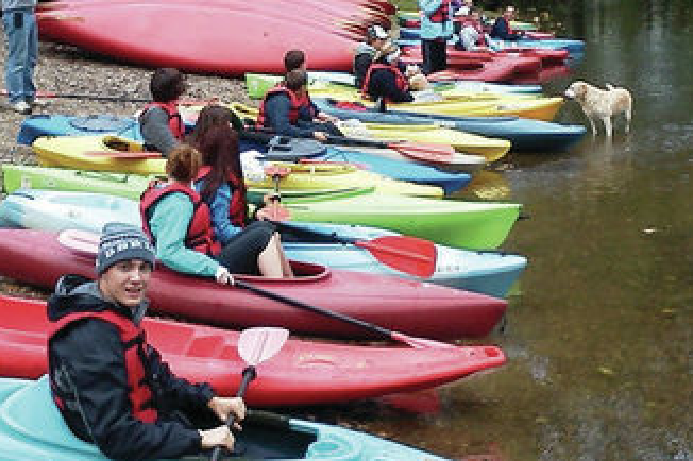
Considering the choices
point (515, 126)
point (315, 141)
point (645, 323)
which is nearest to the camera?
point (645, 323)

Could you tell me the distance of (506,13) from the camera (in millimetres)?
22641

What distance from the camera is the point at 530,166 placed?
43.9ft

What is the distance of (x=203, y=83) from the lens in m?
17.1

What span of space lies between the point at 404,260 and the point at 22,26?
6516 mm

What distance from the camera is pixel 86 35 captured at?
17.8 m

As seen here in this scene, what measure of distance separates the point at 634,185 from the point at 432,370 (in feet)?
20.9

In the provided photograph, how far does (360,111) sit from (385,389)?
24.8 feet

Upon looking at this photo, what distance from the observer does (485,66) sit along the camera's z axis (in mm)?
18242

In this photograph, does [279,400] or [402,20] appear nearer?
[279,400]

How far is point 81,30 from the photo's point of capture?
17.9 meters

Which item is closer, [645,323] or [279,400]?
[279,400]

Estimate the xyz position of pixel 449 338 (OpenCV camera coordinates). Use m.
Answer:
(0.60, 0.63, 7.75)

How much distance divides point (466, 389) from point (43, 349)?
7.53 ft

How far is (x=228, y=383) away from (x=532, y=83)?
13.2 metres

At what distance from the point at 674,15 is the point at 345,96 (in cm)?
1568

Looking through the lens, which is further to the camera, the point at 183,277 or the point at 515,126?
the point at 515,126

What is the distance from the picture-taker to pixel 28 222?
8.63 m

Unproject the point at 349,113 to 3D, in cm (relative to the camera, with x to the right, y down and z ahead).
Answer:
(3, -119, 1346)

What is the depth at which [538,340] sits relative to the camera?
797cm

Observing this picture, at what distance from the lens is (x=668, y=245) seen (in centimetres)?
1021

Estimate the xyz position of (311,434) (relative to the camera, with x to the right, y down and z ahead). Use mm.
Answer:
(-149, 854, 5583)

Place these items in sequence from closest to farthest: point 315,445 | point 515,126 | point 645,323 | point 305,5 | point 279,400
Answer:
point 315,445, point 279,400, point 645,323, point 515,126, point 305,5
